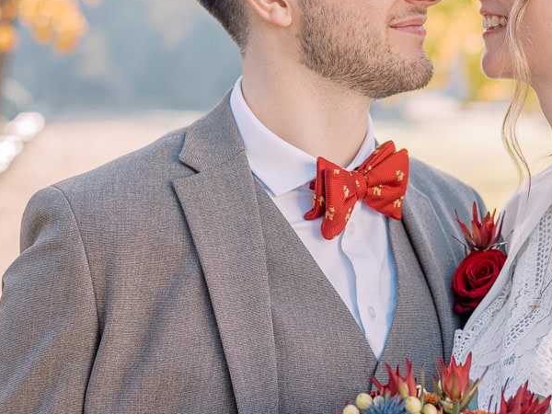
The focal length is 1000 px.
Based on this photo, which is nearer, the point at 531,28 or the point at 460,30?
the point at 531,28

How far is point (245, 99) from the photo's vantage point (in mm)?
2628

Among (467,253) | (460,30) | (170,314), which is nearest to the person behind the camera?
(170,314)

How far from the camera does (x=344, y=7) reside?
250 cm

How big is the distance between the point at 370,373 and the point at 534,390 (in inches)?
18.2

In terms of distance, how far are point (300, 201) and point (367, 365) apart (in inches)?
17.8

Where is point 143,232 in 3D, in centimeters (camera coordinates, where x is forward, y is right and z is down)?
(226, -29, 6)

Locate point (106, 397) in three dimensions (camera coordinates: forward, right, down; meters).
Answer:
(2.16, -0.36, 0.40)

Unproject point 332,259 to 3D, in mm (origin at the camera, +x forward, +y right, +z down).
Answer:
(2444, 139, 129)

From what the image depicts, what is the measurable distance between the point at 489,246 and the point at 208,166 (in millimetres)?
777

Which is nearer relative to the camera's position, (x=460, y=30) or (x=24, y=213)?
(x=24, y=213)

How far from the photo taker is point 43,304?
2.18m

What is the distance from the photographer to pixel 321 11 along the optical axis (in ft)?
8.27

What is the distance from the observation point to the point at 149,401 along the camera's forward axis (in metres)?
2.15

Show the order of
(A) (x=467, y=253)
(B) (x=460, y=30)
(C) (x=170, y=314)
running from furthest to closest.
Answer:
(B) (x=460, y=30) > (A) (x=467, y=253) > (C) (x=170, y=314)

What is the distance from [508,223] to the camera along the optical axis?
284 cm

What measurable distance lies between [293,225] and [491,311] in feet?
1.75

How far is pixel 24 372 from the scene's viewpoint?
216cm

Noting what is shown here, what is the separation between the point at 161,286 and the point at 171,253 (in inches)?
3.1

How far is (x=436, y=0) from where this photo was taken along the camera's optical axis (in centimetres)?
257

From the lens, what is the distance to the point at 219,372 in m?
2.17

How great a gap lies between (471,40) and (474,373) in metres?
9.44
